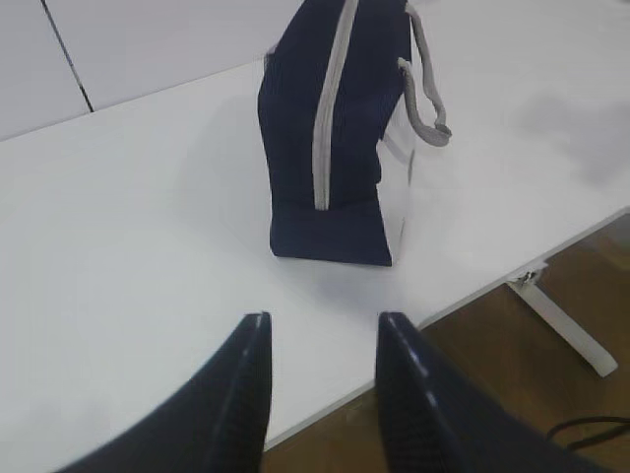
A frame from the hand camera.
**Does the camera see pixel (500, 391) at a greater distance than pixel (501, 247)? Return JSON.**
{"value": true}

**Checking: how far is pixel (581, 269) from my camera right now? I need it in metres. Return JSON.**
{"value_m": 1.417}

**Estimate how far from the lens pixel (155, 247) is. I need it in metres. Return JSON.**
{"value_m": 0.571}

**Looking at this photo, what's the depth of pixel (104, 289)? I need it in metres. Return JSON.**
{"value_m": 0.534}

